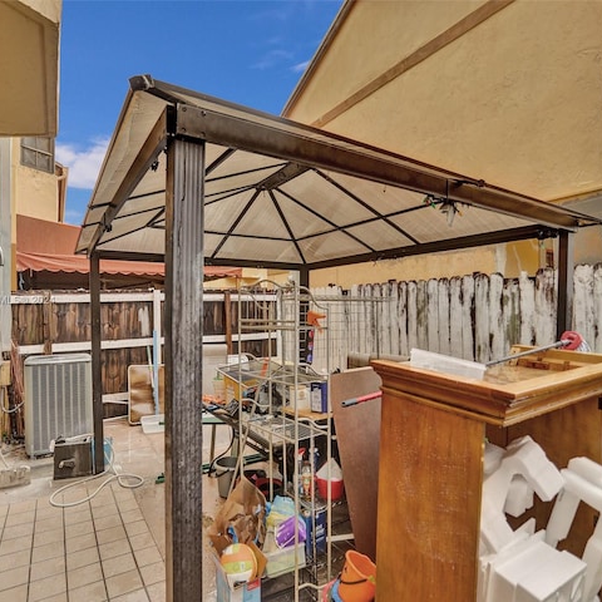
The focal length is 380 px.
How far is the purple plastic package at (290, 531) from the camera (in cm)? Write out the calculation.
Opposite edges: (290, 516), (290, 545)
True size ≈ 17.9 cm
Apparent size = 545 - 516 = 29 px
Depth = focal length · true size / apparent size = 380 · 17.9 / 29 = 234.6 cm
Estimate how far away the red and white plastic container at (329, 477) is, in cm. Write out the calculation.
Opposite edges: (329, 458), (334, 502)
True size ≈ 30.1 cm
Apparent size = √((334 - 329)² + (502 - 458)²) = 44 px
Depth = focal length · true size / apparent size = 380 · 30.1 / 44 = 260.0 cm
